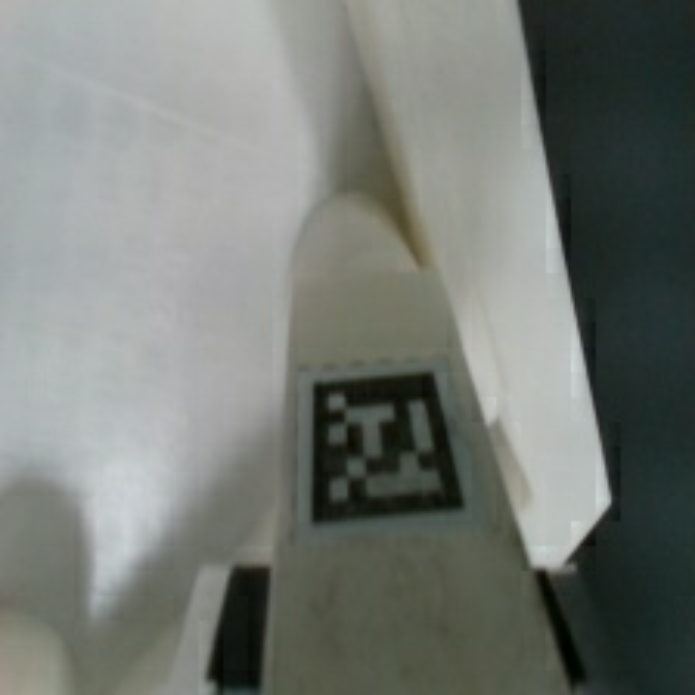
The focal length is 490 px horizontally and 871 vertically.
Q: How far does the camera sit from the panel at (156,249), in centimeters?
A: About 12.4 cm.
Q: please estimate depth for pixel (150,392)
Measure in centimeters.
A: About 13.3 cm.
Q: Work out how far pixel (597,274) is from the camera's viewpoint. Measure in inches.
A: About 6.2 in.
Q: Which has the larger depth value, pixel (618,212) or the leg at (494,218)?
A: Pixel (618,212).
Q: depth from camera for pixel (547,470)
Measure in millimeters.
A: About 135 mm.
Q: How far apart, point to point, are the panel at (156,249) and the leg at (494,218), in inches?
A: About 3.3 in.
